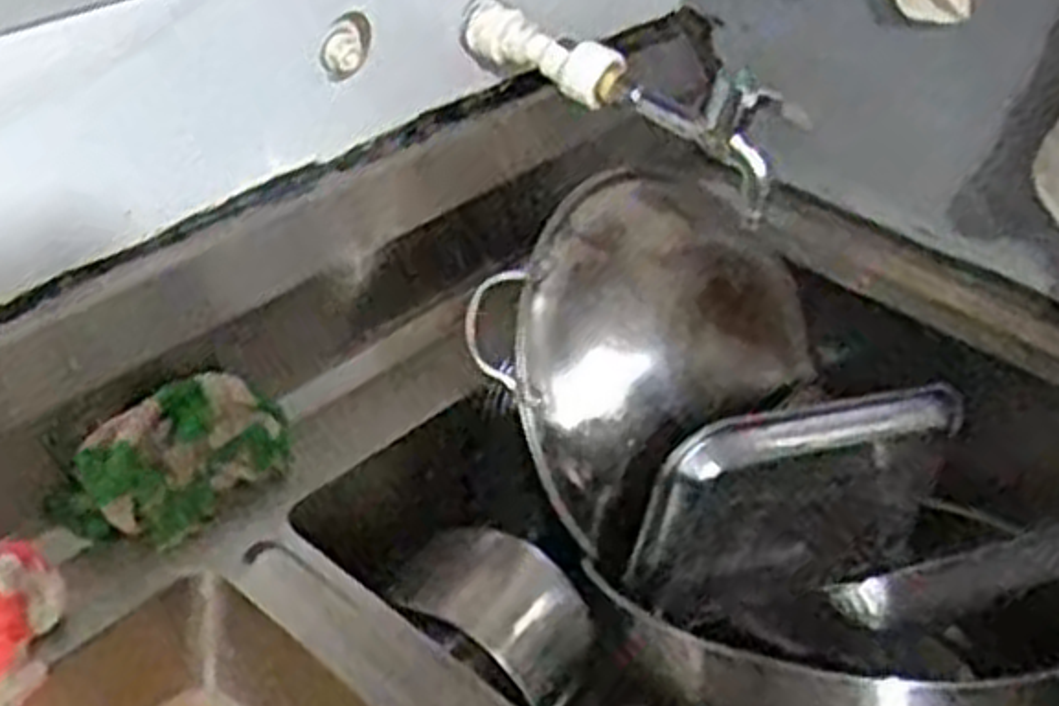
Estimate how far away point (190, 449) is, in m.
0.731
